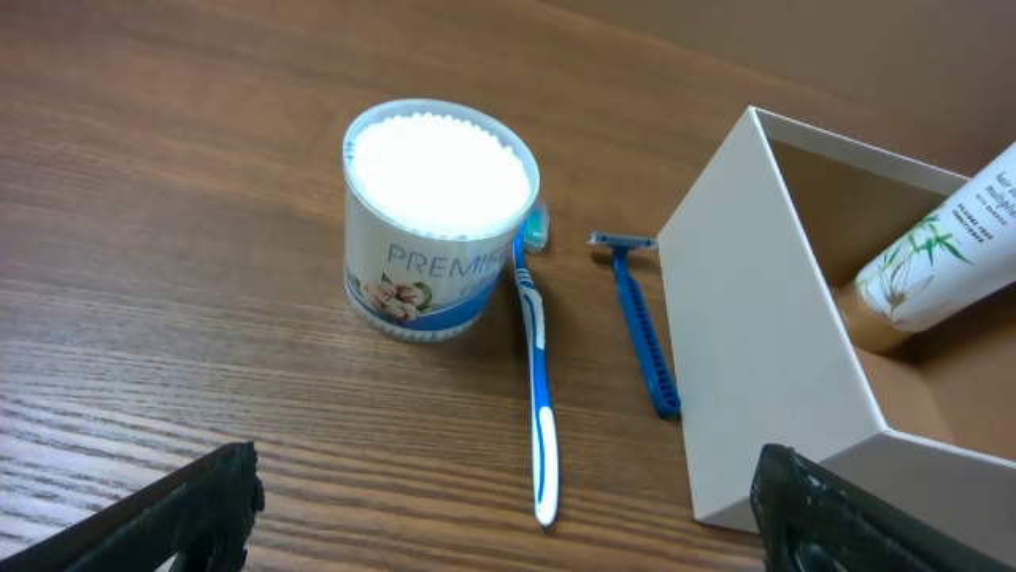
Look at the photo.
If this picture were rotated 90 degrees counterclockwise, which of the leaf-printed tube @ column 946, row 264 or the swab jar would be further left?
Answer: the swab jar
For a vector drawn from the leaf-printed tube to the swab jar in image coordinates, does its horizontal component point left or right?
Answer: left
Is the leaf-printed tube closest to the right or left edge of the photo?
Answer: right
